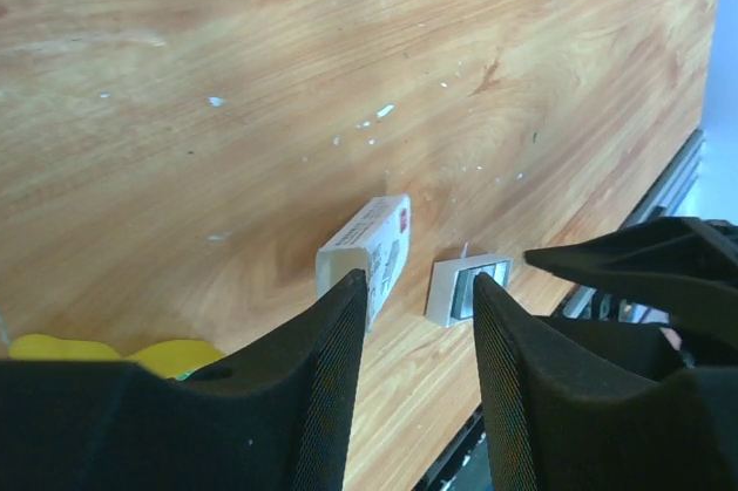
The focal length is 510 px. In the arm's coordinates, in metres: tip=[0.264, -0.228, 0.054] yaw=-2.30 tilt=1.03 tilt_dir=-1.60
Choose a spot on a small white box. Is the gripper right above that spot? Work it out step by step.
Small white box: at (371, 244)
Where the gripper would land: (306, 240)
Gap right in the picture: about -0.001 m
Gap up in the picture: about 0.007 m
Picture right, in the arm's axes = (cos(yaw), sin(yaw)) = (cos(-2.30), sin(-2.30)) = (-0.666, -0.746)
Picture up, in the arm's axes = (-sin(yaw), cos(yaw)) = (0.746, -0.666)
Move = gap right * picture right + gap up * picture up = -0.001 * (-0.666, -0.746) + 0.007 * (0.746, -0.666) = (0.006, -0.004) m
Target = tip + move = (0.264, -0.228) + (0.006, -0.004) = (0.270, -0.232) m
Length of the move = sqrt(0.006^2 + (-0.004)^2) = 0.007 m
Lined up (within 0.02 m)? 0.007 < 0.02, so yes
